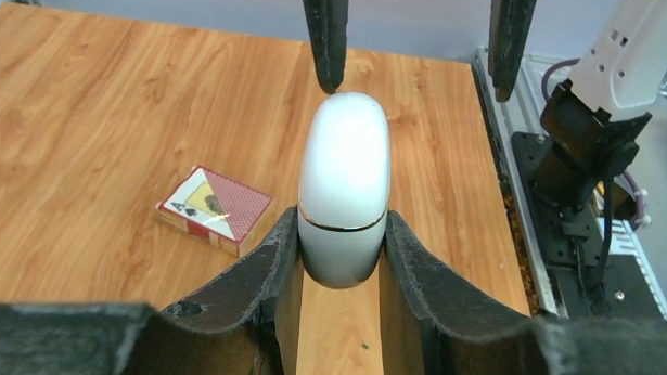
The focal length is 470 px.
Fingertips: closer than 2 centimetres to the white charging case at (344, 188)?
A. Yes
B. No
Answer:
B
